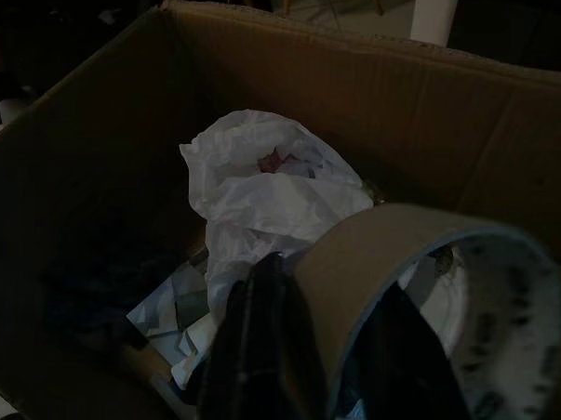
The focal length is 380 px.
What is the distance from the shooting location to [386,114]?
308mm

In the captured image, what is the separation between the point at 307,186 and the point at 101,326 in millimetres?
235

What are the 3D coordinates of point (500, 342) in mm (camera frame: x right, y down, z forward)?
(61, 37, 105)

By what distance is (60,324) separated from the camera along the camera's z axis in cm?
35.1

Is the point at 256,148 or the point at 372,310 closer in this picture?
the point at 372,310

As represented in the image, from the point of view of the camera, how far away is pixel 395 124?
311 mm

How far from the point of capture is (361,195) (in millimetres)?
316

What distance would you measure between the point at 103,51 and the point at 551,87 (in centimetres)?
33.2

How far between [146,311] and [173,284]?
0.034m

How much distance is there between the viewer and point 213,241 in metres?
0.284

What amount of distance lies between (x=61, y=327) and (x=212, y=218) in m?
0.191

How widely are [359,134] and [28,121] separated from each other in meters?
0.268

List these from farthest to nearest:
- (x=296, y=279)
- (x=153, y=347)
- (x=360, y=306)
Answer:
(x=153, y=347) → (x=296, y=279) → (x=360, y=306)

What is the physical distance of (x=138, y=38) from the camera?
337 mm

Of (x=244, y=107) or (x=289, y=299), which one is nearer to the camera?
(x=289, y=299)

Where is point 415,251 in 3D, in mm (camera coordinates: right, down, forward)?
(23, 7, 66)

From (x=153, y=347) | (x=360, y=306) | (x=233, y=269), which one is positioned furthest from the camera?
(x=153, y=347)

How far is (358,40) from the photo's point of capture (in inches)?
10.93

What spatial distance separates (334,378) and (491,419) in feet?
0.219

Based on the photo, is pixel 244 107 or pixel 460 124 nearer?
pixel 460 124

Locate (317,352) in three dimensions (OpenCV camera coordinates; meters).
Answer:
(0.007, 0.026, 0.068)

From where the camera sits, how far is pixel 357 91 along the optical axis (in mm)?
308

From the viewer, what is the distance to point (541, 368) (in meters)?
0.097
